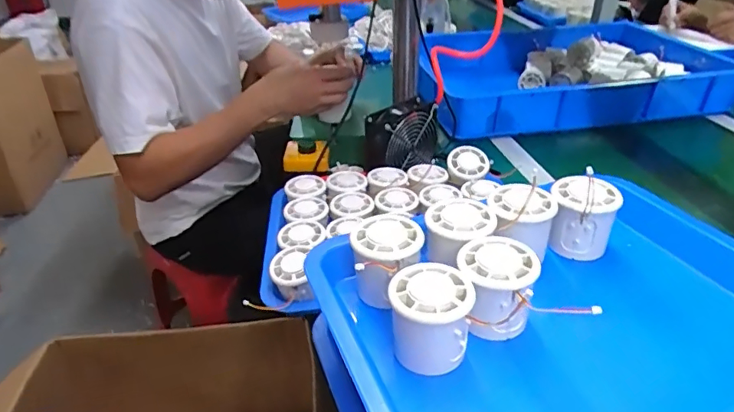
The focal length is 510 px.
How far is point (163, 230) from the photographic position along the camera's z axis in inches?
41.19

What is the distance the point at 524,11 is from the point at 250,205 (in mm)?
1301

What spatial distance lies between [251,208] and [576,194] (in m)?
0.798

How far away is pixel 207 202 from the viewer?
3.431 ft

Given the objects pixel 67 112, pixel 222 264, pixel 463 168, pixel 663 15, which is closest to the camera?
pixel 463 168

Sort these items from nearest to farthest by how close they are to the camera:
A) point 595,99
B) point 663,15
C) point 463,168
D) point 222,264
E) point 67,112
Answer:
point 463,168, point 595,99, point 222,264, point 663,15, point 67,112

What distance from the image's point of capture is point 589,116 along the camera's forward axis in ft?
3.251

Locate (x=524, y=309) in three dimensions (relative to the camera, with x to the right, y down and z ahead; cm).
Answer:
(11.5, 7.6, 37.2)

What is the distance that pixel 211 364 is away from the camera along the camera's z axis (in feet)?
3.395

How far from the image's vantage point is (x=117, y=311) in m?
1.649

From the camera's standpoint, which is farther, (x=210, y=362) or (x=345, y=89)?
(x=210, y=362)

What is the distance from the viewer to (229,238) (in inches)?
43.55

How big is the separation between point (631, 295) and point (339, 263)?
0.272 meters

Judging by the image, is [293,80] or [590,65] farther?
[590,65]

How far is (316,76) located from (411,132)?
0.566 ft

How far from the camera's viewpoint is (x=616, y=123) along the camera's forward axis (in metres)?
1.009

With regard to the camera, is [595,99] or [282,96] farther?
[595,99]

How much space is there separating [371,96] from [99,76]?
1.618 ft

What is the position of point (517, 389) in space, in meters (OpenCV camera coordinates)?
(0.139, 0.169, 0.469)

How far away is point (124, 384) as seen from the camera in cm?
101.3

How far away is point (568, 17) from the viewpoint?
1.699 metres

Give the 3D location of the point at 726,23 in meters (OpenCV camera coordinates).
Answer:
(0.978, -0.497, 1.382)

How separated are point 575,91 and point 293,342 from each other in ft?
2.393
